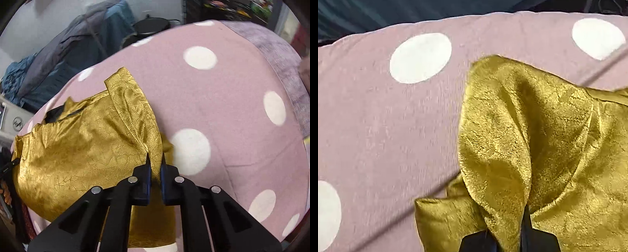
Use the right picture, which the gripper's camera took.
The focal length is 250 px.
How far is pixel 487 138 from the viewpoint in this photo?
0.130 meters

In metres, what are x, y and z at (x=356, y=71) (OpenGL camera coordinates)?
(-0.142, 0.067, -0.278)

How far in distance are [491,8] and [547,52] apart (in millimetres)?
641

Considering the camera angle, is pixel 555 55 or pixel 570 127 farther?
pixel 555 55

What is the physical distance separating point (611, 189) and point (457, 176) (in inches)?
4.53

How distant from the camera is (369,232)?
0.203 meters

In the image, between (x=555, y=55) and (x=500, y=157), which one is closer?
(x=500, y=157)

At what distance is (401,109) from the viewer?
9.74 inches

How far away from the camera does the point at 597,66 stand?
24.1 cm

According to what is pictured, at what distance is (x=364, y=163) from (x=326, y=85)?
0.420 feet

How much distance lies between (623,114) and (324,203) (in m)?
0.288

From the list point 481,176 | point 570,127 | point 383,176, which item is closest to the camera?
point 481,176

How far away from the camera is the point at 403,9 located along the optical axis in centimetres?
90.9

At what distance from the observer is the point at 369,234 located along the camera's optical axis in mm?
203

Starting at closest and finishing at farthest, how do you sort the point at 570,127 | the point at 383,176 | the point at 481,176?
the point at 481,176 < the point at 570,127 < the point at 383,176

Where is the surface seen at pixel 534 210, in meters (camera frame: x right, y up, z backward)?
(0.038, -0.052, -0.148)

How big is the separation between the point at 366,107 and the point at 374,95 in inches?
0.64

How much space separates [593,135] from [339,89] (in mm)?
273

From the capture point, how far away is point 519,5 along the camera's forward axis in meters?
0.778

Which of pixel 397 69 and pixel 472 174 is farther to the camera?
pixel 397 69

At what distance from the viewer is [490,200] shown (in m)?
0.113

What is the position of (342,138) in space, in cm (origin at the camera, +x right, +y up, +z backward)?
(-14.1, -1.0, -24.5)

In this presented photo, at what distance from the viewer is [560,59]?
0.827 ft
